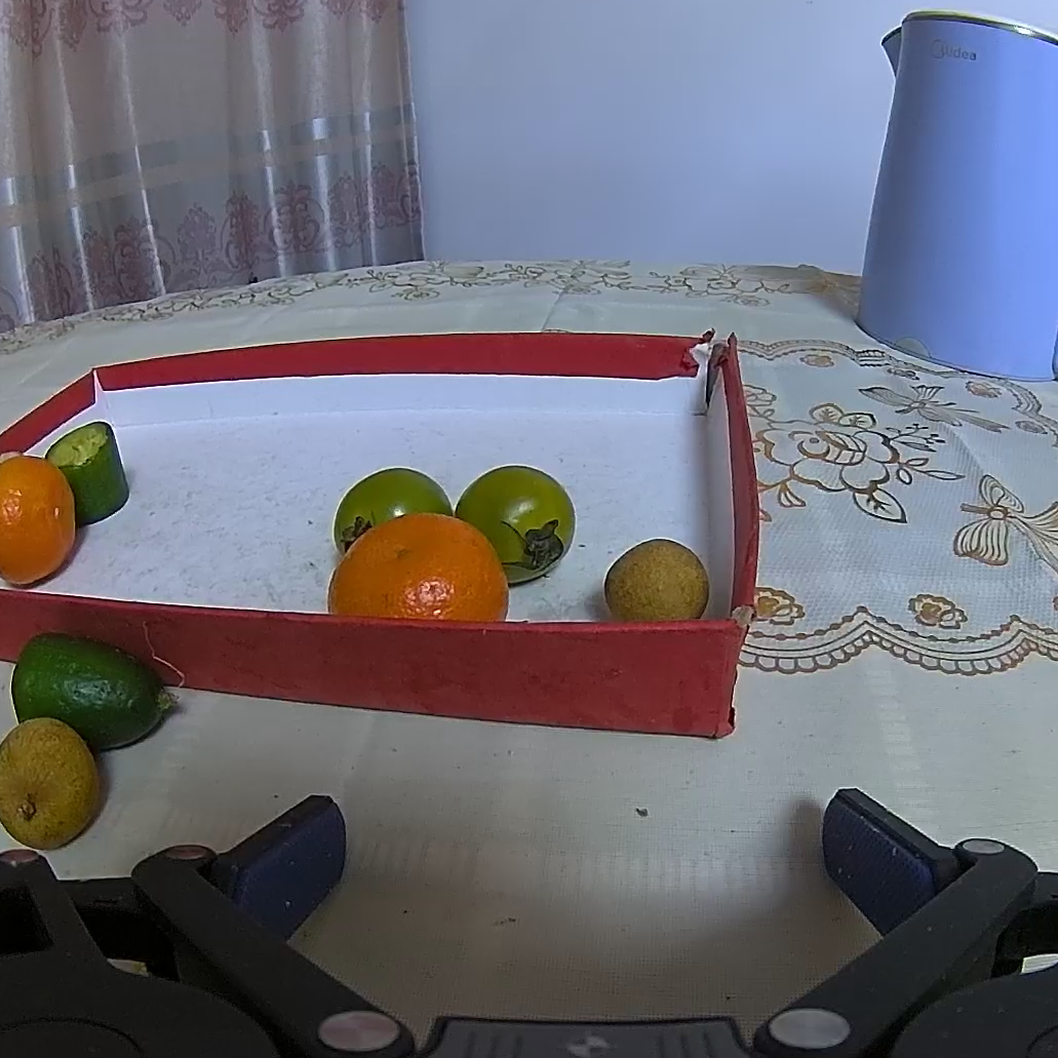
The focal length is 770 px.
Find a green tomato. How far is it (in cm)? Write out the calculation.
Location: (526, 514)
Edges: (487, 473), (556, 562)
Apparent span = sqrt((556 - 487)^2 + (562 - 473)^2) = 113 px
Actual span: about 3.2 cm
Distance = focal length * actual span / apparent span = 770 * 3.2 / 113 = 21.8 cm
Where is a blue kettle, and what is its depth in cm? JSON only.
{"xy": [977, 278], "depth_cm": 37.9}
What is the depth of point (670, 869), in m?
0.149
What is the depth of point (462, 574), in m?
0.173
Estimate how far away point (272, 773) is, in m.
0.167
